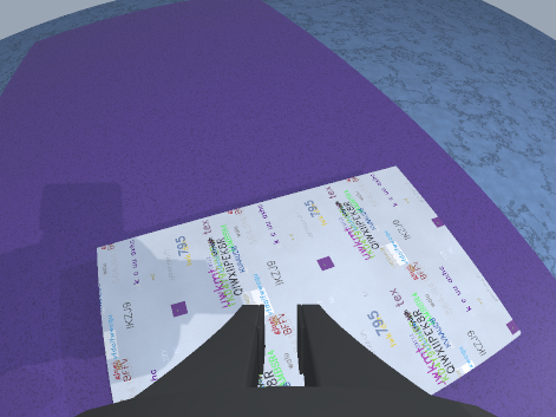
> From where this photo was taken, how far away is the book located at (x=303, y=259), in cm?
approximately 21.3 centimeters
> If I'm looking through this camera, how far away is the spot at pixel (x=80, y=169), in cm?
approximately 31.8 centimeters
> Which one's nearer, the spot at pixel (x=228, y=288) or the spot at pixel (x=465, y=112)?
the spot at pixel (x=228, y=288)
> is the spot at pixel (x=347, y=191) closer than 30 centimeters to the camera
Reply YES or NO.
YES
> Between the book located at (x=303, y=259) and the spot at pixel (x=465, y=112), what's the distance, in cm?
approximately 177.7 centimeters
